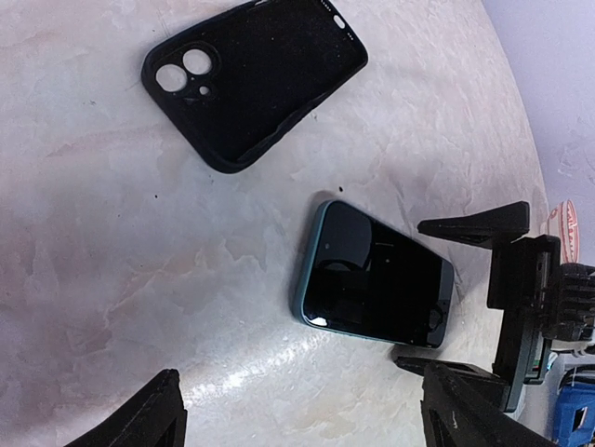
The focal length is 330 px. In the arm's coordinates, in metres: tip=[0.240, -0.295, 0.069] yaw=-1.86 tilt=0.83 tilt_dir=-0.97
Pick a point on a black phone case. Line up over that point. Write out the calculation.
Black phone case: at (282, 55)
Spot straight below the gripper: (226, 349)
Offset right in the picture ≈ 0.029 m
Offset up in the picture ≈ 0.163 m
Picture right, in the arm's axes = (cos(yaw), sin(yaw)) = (cos(-1.86), sin(-1.86)) = (-0.285, -0.958)
Picture up, in the arm's axes = (-sin(yaw), cos(yaw)) = (0.958, -0.285)
Move = offset right · picture right + offset up · picture up = 0.029 · (-0.285, -0.958) + 0.163 · (0.958, -0.285) = (0.148, -0.074) m
Goal = tip + move = (0.240, -0.295) + (0.148, -0.074) = (0.388, -0.369) m
Length of the move = √(0.148² + (-0.074)²) = 0.165 m
Lined up before moving (within 0.02 m)? 0.165 ≥ 0.02, so no
